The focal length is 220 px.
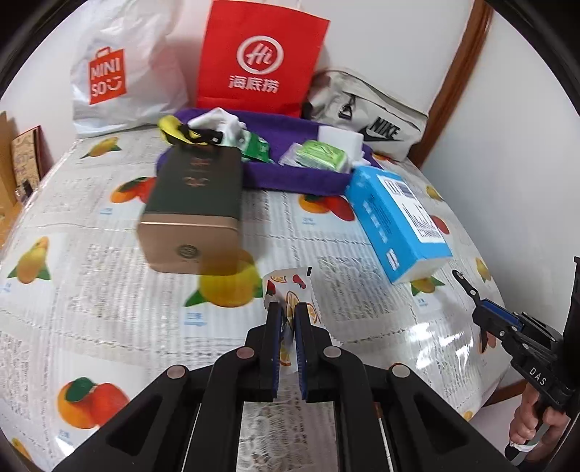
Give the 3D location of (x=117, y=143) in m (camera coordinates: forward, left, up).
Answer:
(0.271, 0.297, 0.190)

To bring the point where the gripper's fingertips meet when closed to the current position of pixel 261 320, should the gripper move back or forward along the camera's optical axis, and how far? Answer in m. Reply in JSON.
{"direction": "forward", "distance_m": 0.047}

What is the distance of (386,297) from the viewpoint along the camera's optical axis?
225mm

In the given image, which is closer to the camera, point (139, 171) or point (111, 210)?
point (111, 210)

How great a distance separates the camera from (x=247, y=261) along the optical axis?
210 millimetres

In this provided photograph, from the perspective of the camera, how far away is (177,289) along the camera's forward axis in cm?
17.1

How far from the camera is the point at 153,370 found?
0.411ft

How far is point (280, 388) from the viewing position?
0.147 metres

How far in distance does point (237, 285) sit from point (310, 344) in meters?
0.121

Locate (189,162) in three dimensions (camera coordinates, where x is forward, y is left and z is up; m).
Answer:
(0.181, 0.090, 0.083)

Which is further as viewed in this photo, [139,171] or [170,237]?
[139,171]

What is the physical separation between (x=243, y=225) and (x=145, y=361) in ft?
0.544

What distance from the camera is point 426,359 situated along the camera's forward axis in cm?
18.9

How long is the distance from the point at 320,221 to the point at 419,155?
0.675 metres

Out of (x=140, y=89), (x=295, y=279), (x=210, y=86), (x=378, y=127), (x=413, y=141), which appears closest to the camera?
(x=295, y=279)

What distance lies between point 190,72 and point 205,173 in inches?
14.23

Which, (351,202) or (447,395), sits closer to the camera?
(447,395)

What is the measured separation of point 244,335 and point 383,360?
0.132m

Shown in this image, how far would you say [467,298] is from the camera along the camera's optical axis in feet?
0.875

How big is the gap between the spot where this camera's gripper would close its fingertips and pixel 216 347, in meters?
0.068

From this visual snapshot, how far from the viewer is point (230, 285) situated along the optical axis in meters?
0.189

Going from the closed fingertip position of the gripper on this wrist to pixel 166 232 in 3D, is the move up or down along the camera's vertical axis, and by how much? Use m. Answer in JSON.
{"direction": "up", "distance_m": 0.049}

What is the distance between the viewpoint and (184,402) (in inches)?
2.05

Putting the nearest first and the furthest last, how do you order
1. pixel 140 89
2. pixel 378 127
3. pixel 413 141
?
pixel 140 89, pixel 378 127, pixel 413 141

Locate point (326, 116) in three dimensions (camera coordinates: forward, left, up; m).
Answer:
(0.433, -0.092, 0.310)

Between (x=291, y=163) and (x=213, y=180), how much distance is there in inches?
7.13

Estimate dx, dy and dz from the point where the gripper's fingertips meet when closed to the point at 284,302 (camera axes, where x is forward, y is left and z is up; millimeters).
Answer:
(-1, 1, 5)
